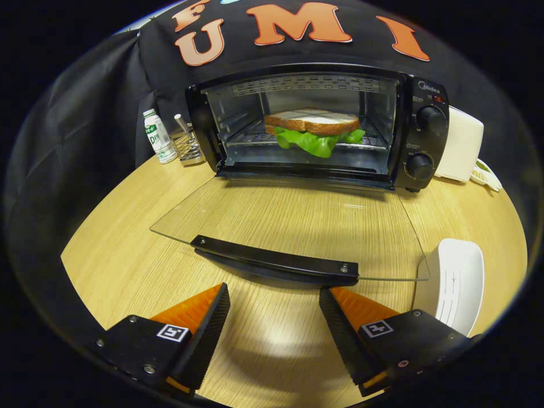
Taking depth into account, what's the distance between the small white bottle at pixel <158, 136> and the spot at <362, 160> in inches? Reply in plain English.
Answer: About 18.5 inches.
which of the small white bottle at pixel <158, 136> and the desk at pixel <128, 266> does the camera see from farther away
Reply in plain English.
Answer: The small white bottle is more distant.
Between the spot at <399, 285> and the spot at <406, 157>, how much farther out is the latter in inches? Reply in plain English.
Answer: Roughly 1.6 inches.
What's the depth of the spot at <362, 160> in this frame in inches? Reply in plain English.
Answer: Depth: 9.4 inches.
